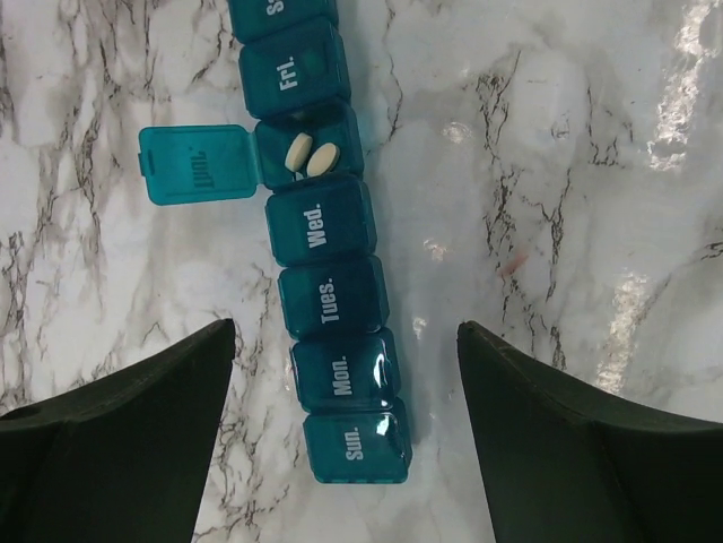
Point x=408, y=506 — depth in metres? 0.188 m.
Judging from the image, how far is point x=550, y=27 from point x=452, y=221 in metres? 0.076 m.
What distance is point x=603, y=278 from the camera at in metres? 0.157 m.
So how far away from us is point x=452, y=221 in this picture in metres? 0.172 m.
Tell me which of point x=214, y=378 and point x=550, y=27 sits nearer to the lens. Point x=214, y=378.
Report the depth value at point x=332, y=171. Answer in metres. 0.169 m.
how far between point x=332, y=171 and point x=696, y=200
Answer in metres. 0.126 m.
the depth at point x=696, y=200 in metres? 0.146 m.
